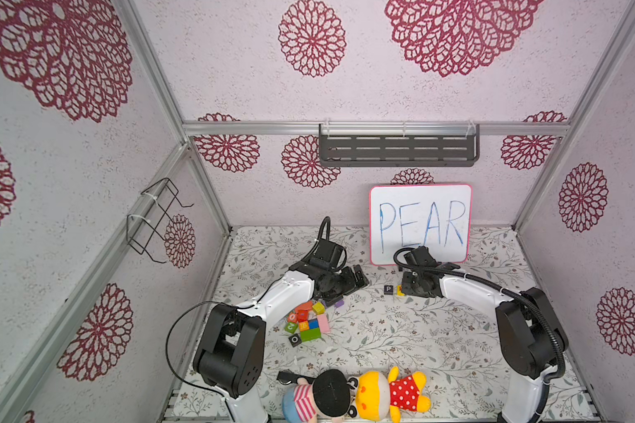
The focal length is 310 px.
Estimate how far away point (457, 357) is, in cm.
90.3
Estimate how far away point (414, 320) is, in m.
0.979
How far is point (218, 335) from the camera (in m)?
0.486
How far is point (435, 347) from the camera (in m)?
0.922
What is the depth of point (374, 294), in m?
1.042
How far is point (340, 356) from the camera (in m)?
0.905
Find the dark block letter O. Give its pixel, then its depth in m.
(294, 339), 0.924 m
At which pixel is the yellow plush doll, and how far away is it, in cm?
(377, 396), 76.1 cm
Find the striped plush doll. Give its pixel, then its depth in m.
(328, 397), 0.743 m
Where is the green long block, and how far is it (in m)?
(310, 334), 0.945 m
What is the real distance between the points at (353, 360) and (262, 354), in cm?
43.6
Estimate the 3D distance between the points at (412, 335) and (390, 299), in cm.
13.9
